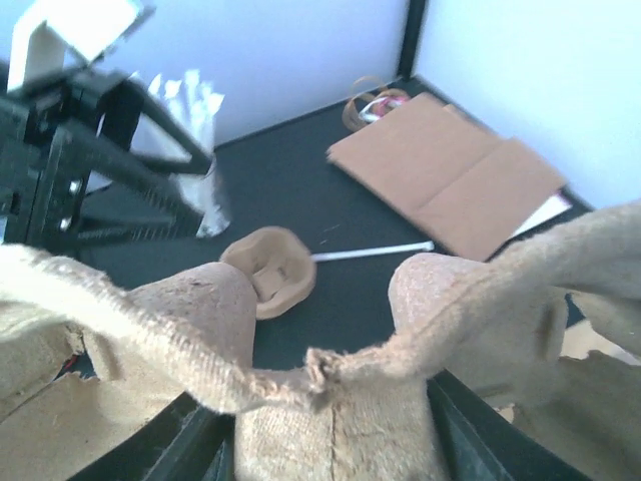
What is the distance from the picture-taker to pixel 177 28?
601 mm

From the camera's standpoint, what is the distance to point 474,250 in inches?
22.01

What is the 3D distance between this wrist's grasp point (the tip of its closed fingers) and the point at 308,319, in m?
0.423

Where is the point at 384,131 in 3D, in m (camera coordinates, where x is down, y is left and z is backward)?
(-0.197, -0.121, -0.700)

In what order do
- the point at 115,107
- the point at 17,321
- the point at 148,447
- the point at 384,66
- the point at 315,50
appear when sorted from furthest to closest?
the point at 384,66, the point at 315,50, the point at 115,107, the point at 17,321, the point at 148,447

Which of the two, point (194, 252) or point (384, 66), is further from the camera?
point (384, 66)

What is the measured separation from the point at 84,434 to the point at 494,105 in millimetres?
801

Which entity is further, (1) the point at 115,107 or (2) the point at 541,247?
(1) the point at 115,107

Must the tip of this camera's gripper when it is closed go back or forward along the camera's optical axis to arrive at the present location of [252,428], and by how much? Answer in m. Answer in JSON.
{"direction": "back", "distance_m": 0.025}

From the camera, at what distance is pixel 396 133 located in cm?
70.0

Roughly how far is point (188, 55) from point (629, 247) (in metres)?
0.695

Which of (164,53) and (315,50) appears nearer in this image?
(164,53)

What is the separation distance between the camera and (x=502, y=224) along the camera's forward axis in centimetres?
58.4

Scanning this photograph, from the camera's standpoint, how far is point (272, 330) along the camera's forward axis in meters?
0.504

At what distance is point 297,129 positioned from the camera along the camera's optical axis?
2.441ft

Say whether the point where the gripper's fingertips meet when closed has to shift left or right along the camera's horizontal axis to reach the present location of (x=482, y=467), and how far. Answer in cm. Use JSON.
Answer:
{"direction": "right", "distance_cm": 2.0}

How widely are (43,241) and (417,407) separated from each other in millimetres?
193

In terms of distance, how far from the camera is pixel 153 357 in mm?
63

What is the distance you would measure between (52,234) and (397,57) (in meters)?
0.851

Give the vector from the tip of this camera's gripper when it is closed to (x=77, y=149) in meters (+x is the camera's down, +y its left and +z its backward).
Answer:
(-0.074, 0.109, -0.077)

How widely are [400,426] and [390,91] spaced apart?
0.801 metres

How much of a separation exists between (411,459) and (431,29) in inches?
35.11

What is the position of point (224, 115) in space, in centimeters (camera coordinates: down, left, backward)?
(-24.3, 17.7, -75.4)

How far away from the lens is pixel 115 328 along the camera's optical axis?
6.5cm

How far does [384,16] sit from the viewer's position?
0.778 meters

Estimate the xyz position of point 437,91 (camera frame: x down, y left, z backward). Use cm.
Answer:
(-32.2, -25.9, -83.8)

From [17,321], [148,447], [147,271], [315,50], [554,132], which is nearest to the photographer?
[148,447]
